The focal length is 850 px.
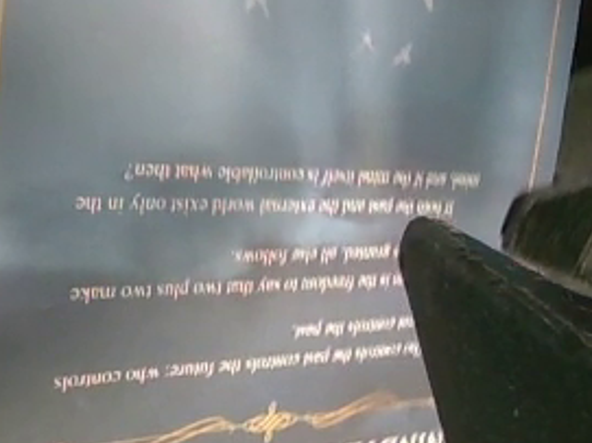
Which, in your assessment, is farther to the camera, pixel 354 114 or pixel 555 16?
pixel 555 16

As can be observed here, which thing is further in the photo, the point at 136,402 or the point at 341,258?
the point at 341,258

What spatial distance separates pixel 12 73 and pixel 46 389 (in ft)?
0.19

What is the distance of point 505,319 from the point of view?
0.372 ft

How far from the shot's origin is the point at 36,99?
0.452 feet

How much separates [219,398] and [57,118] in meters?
0.07

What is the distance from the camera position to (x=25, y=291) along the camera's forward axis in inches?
5.72

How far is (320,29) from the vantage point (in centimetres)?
16.7

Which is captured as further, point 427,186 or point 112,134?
point 427,186

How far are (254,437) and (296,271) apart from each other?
36 millimetres

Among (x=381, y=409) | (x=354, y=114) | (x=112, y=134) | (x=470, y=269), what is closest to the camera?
(x=470, y=269)

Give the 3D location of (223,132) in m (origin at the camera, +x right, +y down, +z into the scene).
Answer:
(-0.014, -0.017, 0.161)

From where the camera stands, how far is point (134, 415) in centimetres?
16.5

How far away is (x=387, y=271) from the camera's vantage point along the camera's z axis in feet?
0.64

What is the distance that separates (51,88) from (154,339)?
0.173ft

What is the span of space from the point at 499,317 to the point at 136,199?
6.9 centimetres

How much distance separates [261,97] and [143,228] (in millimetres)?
34

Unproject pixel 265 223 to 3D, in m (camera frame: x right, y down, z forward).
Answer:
(-0.006, 0.000, 0.172)

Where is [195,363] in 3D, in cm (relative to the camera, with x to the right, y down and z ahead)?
(-2.0, 2.8, 17.0)

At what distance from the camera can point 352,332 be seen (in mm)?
193

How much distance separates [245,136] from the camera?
0.16 metres

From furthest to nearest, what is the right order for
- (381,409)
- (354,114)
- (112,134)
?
(381,409)
(354,114)
(112,134)

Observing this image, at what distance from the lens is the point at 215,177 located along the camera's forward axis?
16.2 cm
